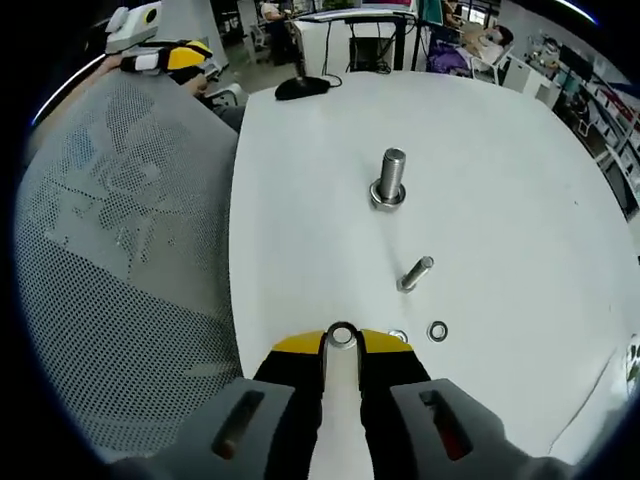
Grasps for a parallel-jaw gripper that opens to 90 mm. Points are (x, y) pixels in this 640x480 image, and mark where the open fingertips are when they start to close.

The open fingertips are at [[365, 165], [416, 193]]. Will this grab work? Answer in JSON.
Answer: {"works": true}

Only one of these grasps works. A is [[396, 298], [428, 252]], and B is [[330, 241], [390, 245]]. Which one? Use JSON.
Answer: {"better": "A", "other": "misses"}

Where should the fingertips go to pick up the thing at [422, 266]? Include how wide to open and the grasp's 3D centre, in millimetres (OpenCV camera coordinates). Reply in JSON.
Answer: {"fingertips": [[394, 273], [434, 276]], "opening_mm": 33, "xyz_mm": [62, 28, 153]}

